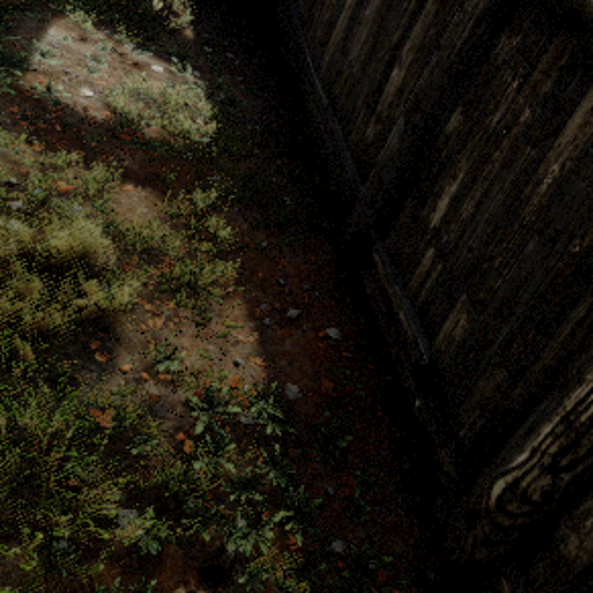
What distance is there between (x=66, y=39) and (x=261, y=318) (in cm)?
350

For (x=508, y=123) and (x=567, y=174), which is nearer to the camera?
(x=567, y=174)

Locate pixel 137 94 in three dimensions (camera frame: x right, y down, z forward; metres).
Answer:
(-1.33, -1.79, 5.97)

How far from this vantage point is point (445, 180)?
4.07 meters

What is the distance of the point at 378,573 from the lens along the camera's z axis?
11.8ft

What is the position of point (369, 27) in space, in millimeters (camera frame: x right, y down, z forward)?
(641, -2309, 5388)

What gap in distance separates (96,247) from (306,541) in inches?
83.9

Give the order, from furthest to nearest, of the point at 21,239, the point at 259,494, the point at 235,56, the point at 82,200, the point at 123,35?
the point at 235,56
the point at 123,35
the point at 82,200
the point at 21,239
the point at 259,494

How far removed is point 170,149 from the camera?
5.56 m

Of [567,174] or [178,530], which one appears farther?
[178,530]

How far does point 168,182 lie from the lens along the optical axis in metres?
5.20

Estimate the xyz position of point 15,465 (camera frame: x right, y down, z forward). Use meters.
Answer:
(-1.19, 0.72, 3.26)

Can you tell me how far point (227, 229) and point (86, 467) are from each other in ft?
6.70

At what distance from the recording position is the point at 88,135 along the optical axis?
541 cm

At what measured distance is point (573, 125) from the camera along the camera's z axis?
300 centimetres

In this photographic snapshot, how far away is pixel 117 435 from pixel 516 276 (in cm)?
227

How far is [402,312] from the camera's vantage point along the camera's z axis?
4457mm

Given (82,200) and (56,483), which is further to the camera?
(82,200)

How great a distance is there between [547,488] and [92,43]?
18.4ft

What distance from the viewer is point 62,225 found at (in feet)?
14.0

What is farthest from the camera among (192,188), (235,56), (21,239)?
(235,56)

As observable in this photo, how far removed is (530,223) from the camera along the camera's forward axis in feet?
10.7

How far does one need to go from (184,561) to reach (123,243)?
214cm
